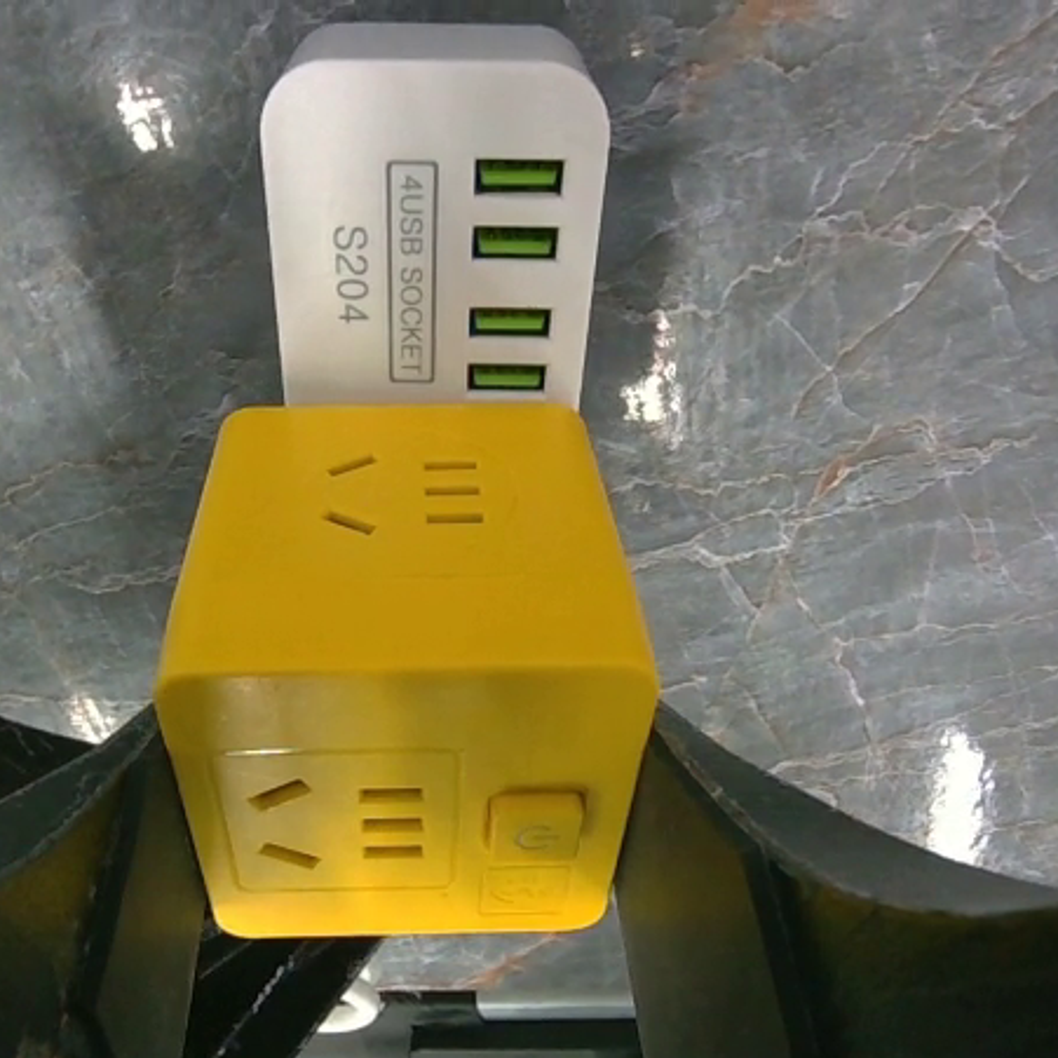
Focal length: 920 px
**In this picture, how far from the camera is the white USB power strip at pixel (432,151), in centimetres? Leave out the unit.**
12.9

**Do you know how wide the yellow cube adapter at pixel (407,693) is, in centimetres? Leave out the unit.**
5.7

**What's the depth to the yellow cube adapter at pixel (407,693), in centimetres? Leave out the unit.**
10.7

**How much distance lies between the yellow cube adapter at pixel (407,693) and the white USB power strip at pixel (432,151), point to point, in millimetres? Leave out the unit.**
76

